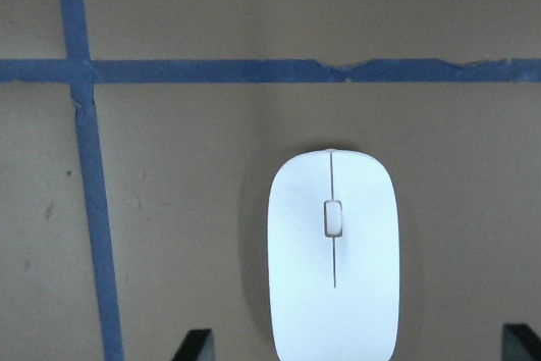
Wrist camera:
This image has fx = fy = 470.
In your own frame, how far and which ways do you need to move to touch the mouse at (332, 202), in cm? Use signs: + is right and down and forward. -> (-0.7, -3.9, 4.5)
